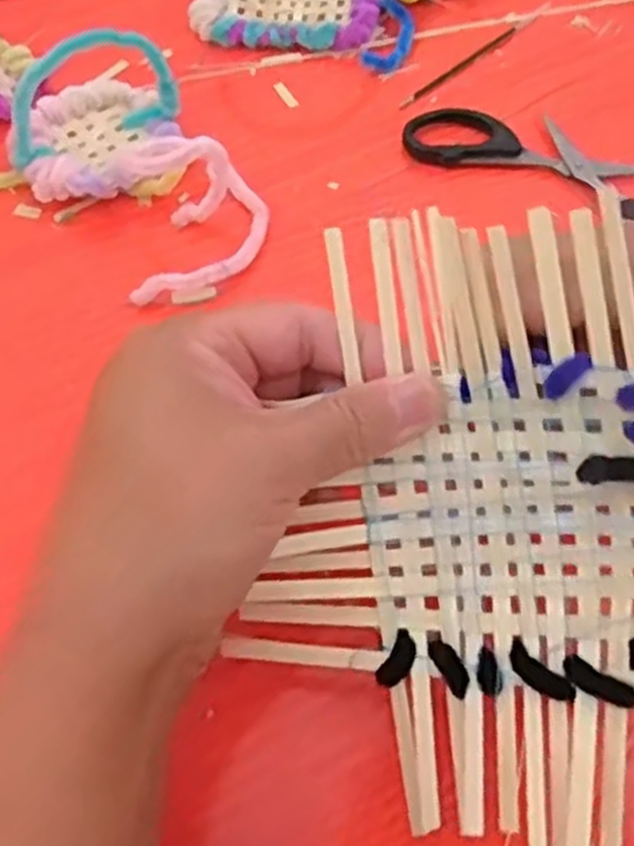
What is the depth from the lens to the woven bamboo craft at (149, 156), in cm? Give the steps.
Edge pixels: (47, 51), (219, 287)
Physical span across the line of sight ≈ 12.0 cm
Apparent span = √((219 - 47)² + (287 - 51)²) = 292 px
Focal length ≈ 860 px
Depth = focal length · physical span / apparent span = 860 · 12.0 / 292 = 35.3 cm
